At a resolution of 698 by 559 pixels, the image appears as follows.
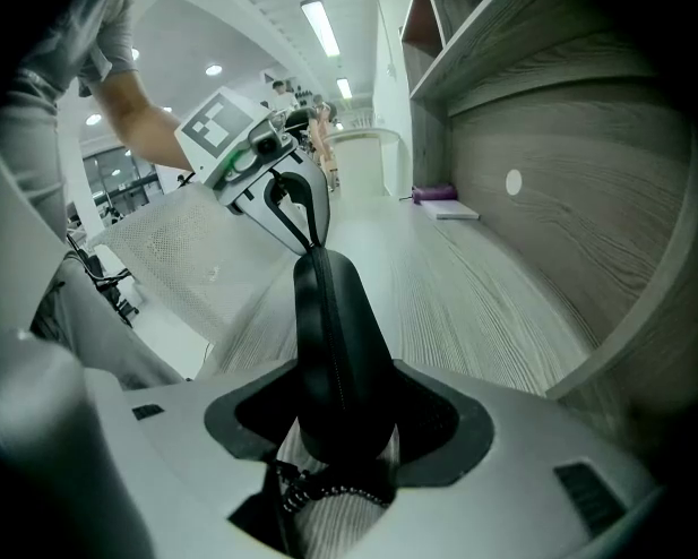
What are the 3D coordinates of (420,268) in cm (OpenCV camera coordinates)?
(10.2, -1.5, 23.6)

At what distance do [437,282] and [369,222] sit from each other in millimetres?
259

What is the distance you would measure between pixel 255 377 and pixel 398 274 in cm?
20.3

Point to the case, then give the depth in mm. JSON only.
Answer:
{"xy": [334, 329], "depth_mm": 104}

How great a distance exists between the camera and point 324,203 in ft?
0.56

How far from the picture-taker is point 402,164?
3.962ft

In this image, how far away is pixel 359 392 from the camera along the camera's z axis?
82 mm

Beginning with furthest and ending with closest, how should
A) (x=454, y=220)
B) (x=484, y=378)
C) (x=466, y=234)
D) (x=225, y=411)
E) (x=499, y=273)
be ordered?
(x=454, y=220), (x=466, y=234), (x=499, y=273), (x=484, y=378), (x=225, y=411)

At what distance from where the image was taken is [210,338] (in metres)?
0.18

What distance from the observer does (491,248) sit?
25.8 cm

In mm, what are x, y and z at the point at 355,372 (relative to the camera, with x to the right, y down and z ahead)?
(4, 52, 90)

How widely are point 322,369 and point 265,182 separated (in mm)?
181

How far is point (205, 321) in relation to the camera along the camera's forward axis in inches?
7.17

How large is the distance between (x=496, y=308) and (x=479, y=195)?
358mm

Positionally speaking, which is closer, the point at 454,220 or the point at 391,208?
the point at 454,220

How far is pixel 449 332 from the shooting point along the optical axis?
0.15 metres

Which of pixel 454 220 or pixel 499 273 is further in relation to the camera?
pixel 454 220

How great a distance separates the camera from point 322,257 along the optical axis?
14.8 cm
